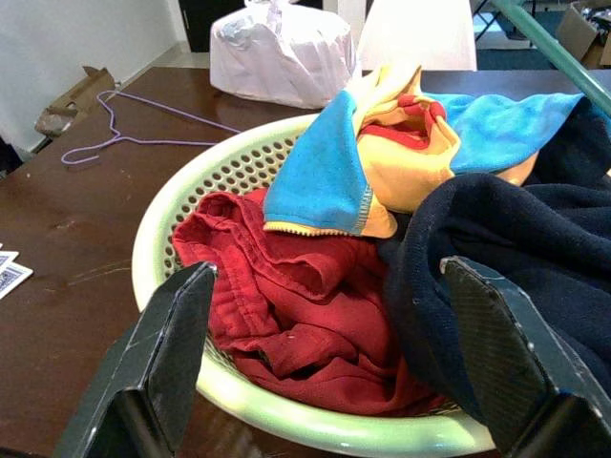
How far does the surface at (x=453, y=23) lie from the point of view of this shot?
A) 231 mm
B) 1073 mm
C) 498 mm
B)
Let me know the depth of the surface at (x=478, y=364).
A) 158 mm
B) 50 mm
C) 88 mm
C)
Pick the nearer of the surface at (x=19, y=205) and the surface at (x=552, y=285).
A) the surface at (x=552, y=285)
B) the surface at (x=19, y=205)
A)
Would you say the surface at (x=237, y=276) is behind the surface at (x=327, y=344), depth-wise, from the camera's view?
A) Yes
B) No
A)
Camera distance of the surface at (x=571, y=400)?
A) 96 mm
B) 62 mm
B)
